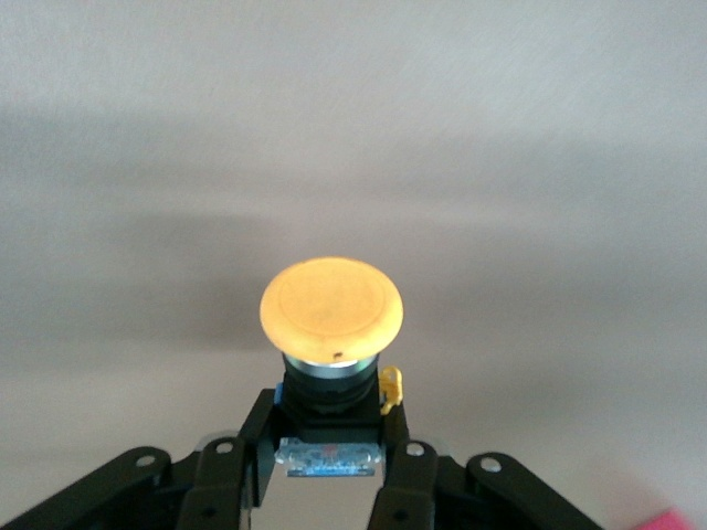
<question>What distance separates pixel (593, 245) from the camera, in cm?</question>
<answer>I'd say 27.0 cm.</answer>
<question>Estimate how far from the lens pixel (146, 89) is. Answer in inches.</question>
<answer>About 8.2 in from the camera.</answer>
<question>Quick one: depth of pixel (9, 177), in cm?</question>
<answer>Somewhere near 21.6 cm.</answer>
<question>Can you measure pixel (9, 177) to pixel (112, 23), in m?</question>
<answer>roughly 0.094 m</answer>
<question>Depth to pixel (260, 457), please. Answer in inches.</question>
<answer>It's about 5.1 in away.</answer>
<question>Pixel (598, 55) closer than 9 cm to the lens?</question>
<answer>no</answer>
